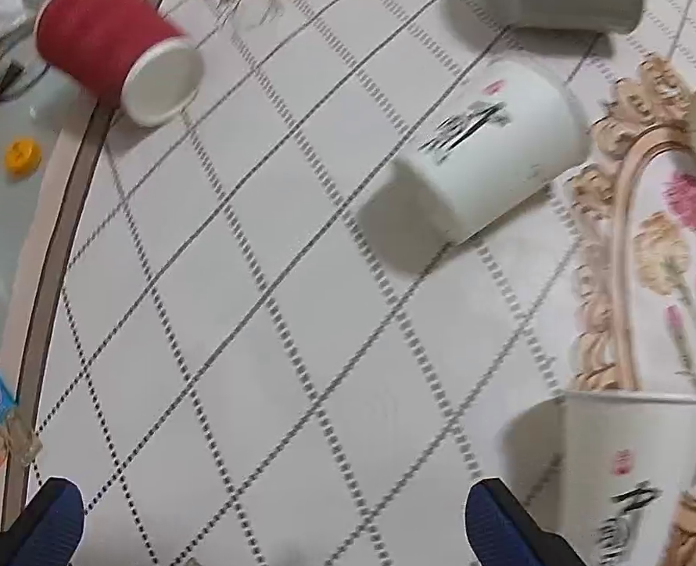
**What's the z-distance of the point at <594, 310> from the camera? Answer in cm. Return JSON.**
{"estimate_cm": 24.4}

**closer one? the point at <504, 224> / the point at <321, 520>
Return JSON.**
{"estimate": "point at <321, 520>"}

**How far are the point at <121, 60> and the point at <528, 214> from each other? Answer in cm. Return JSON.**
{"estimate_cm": 25.5}

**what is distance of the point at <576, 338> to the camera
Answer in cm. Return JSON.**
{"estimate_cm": 23.9}

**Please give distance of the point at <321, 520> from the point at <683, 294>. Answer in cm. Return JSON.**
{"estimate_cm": 24.9}

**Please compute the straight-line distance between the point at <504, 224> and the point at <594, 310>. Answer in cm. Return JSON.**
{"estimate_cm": 7.0}

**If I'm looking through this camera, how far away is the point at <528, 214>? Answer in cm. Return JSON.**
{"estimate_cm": 26.3}

